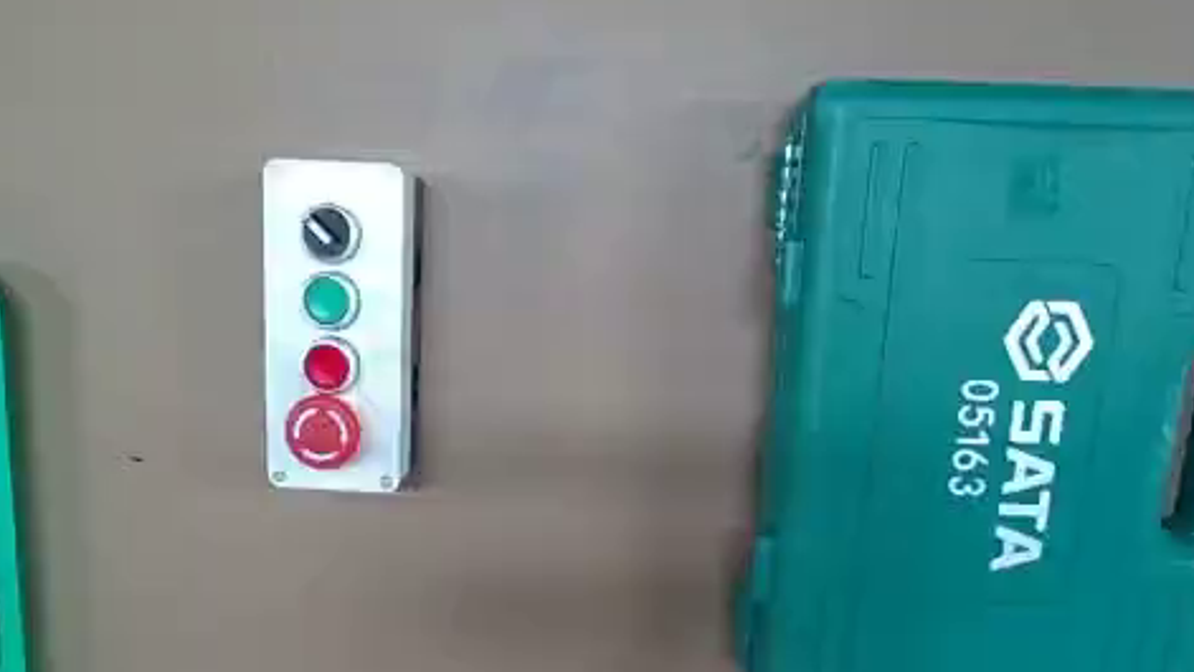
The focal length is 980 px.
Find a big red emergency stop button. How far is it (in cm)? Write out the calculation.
Location: (320, 427)
Endpoints: (296, 405), (348, 457)
Size in pixels = sqrt((348 - 296)**2 + (457 - 405)**2) = 74 px
True size ~ 3.7 cm
Depth = focal length * true size / size in pixels = 980 * 3.7 / 74 = 49.0 cm
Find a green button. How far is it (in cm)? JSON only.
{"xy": [330, 295], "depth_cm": 49.3}
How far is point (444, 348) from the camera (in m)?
0.572
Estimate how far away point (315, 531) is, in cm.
60.3
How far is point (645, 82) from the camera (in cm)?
53.4
